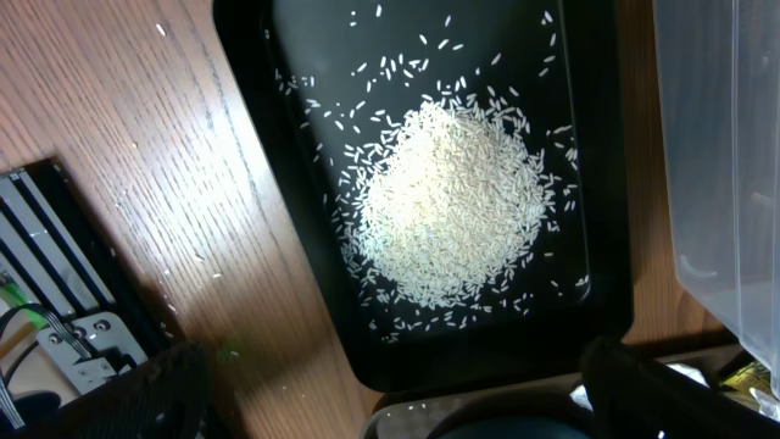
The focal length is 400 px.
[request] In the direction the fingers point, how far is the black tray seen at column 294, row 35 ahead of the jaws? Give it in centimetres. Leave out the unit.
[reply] 17.8
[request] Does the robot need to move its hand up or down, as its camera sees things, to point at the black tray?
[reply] up
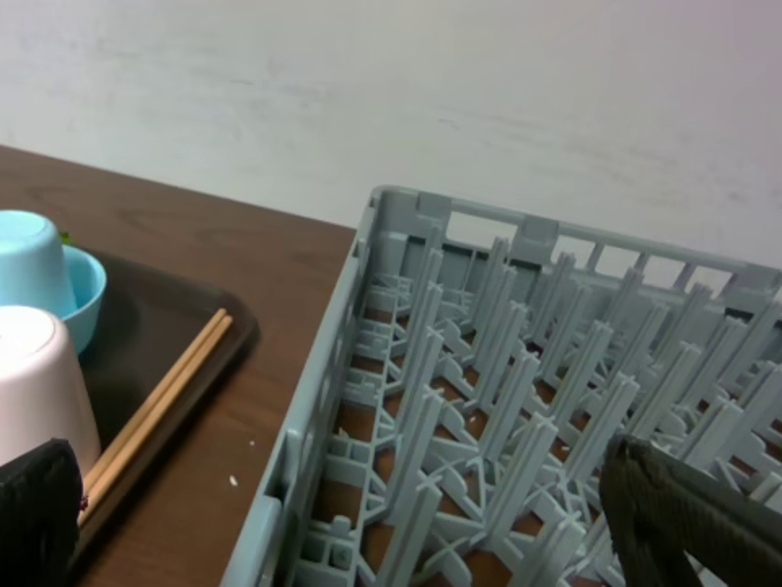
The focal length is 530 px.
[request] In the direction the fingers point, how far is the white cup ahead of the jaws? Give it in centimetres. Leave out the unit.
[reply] 10.6
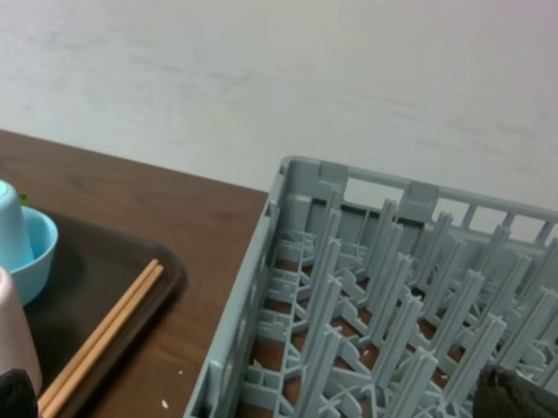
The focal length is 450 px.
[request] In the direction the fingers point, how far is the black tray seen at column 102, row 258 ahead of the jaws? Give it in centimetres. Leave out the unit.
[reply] 30.1
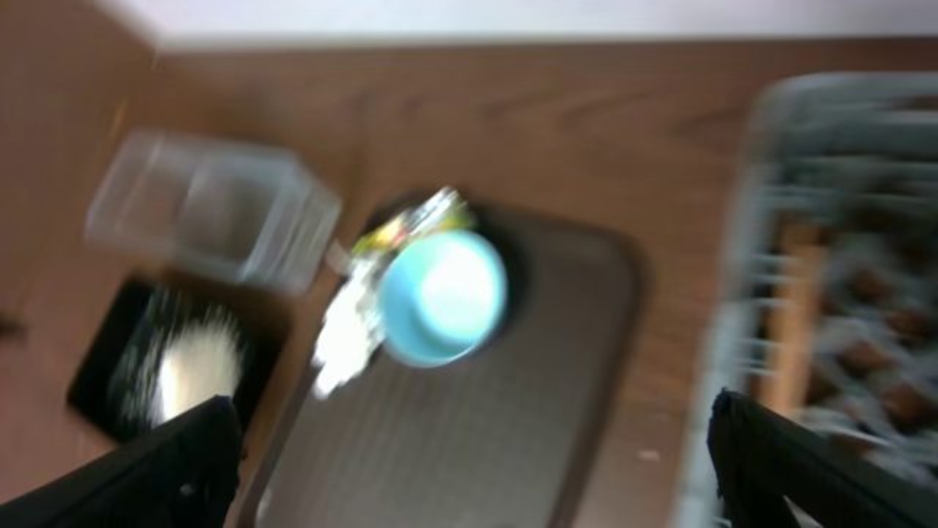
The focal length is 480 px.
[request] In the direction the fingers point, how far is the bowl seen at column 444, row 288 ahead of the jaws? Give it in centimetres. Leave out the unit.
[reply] 34.5
